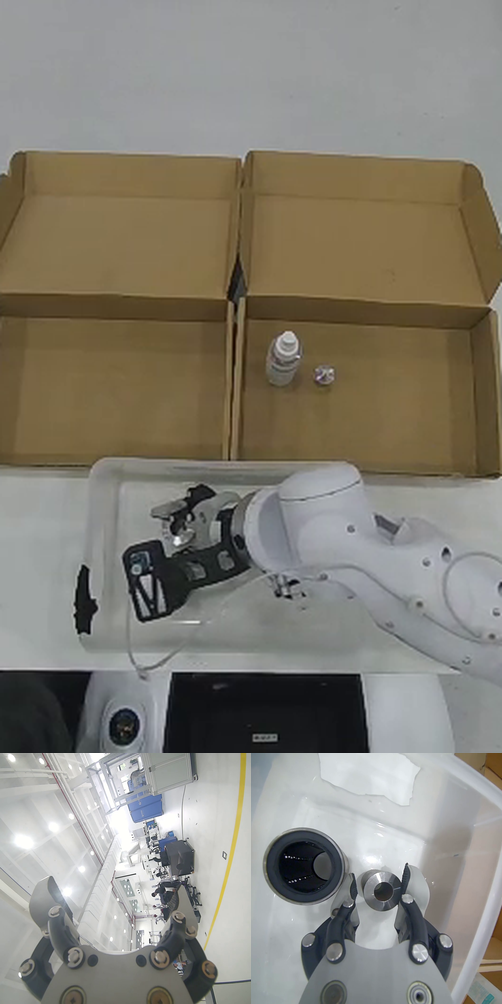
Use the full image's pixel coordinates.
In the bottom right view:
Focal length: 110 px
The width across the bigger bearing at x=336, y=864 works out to 0.051 m.
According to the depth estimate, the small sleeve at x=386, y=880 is 0.105 m from the camera.
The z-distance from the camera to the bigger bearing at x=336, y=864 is 0.078 m.
